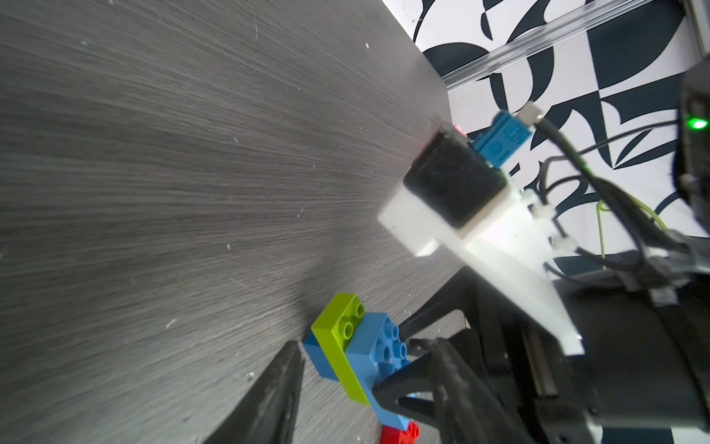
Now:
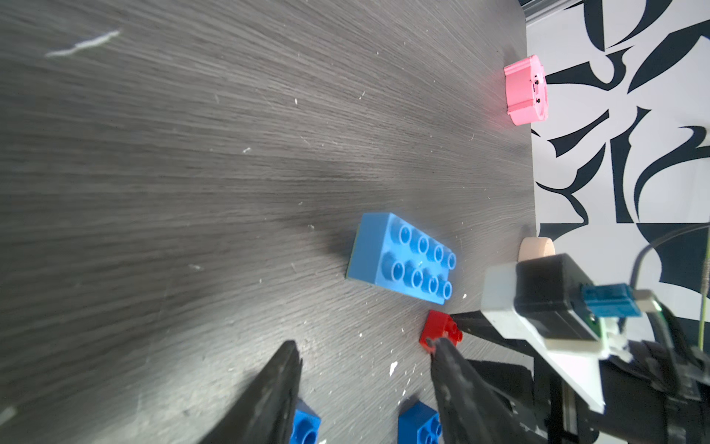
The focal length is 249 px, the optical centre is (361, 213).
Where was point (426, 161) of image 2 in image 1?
[370, 250]
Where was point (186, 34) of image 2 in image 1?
[93, 224]
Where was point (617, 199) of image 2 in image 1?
hidden
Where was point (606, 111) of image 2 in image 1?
[517, 164]
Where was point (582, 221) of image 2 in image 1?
hidden
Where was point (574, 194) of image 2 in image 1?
hidden
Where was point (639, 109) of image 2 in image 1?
[541, 163]
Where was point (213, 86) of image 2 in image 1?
[128, 268]
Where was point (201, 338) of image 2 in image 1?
out of view
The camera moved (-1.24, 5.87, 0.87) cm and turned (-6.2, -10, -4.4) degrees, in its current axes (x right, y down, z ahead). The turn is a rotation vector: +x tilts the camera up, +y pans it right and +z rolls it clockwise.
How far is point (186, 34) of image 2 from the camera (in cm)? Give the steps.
Match in image 1: (93, 224)
Lens distortion: small, but non-square pixels can throw off triangulation
Estimated depth ≈ 11.0 cm
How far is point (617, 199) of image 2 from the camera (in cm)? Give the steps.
Match in image 1: hidden, so can't triangulate
Estimated depth ≈ 51.0 cm
